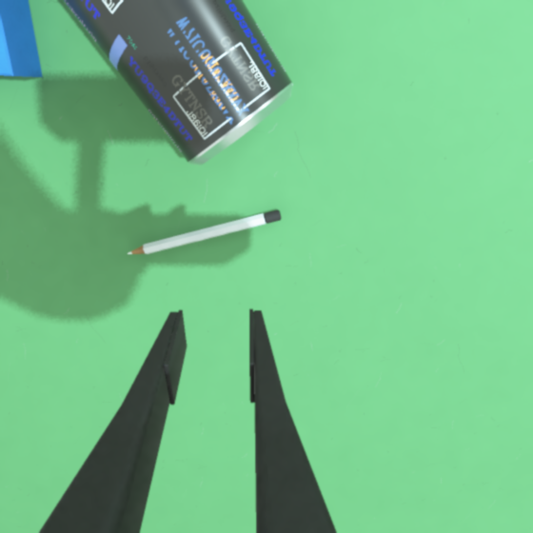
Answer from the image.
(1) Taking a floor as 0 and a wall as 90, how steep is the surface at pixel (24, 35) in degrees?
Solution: 90 deg.
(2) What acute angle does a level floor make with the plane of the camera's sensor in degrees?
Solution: 25 deg.
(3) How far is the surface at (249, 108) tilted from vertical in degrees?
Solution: 70 deg.
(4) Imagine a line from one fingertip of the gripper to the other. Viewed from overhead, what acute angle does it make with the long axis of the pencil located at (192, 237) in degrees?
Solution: 16 deg.
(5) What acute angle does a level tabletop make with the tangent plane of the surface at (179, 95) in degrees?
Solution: 19 deg.
